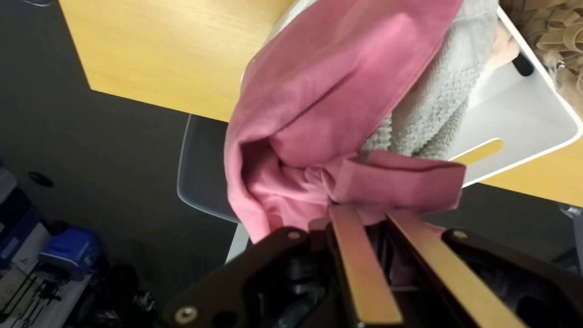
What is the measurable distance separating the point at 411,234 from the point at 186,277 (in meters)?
3.803

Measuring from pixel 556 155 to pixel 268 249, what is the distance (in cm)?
77.6

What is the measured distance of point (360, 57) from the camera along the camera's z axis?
13.6 cm

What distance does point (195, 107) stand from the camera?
2.495ft

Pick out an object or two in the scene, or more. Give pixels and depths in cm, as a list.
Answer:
- chair (205, 169): 86.0 cm
- pink towel (346, 91): 14.3 cm

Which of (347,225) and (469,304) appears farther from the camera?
(347,225)

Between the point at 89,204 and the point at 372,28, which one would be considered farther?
the point at 89,204

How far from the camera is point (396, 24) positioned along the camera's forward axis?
131 millimetres

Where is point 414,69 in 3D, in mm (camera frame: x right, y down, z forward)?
(50, -40, 137)

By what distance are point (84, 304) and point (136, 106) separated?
8.857 ft

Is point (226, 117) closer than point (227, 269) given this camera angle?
No

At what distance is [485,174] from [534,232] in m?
1.944

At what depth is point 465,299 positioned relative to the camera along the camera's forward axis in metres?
0.081

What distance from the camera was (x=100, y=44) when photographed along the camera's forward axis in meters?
0.678

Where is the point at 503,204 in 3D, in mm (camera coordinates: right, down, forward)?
(1207, 219, 1914)

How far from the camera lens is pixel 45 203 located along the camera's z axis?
2.908m

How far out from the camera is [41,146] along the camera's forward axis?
2.268m

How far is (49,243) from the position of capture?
299.8 cm
